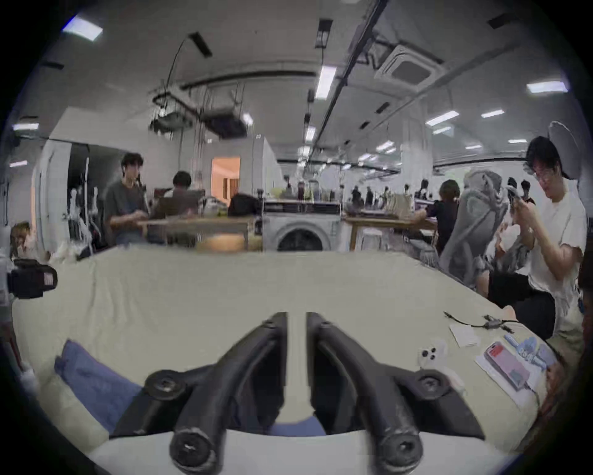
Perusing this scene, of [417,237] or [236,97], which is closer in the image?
[417,237]

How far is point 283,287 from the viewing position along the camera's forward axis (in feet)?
1.891

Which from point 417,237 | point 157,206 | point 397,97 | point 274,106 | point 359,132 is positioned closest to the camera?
point 157,206

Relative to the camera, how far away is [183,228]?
115.7 cm

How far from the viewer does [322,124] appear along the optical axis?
547.2 centimetres

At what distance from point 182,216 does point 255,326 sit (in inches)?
43.23

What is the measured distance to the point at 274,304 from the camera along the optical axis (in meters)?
0.465

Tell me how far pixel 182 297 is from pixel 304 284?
40.5cm

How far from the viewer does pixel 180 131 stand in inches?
176.76

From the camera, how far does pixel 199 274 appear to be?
62.0 cm

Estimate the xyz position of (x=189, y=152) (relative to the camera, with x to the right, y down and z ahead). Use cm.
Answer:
(-360.6, -288.7, 478.4)

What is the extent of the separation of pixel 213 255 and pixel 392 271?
2.951 feet

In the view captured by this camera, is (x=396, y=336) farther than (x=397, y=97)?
No

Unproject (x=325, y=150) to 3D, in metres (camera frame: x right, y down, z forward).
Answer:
(1.390, -4.124, 7.621)

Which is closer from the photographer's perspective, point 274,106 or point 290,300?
point 290,300

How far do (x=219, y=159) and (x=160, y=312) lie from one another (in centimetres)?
649.4

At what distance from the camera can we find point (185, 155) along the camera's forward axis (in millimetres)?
4775

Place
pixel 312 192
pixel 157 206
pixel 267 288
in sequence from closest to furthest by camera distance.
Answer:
pixel 267 288
pixel 157 206
pixel 312 192

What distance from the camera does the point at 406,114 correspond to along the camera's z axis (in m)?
4.516

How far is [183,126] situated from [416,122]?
319.52 inches

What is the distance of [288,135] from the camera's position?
7146mm

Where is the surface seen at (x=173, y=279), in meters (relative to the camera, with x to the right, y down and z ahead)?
(-0.466, 0.157, 0.547)

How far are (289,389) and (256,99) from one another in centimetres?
788.3
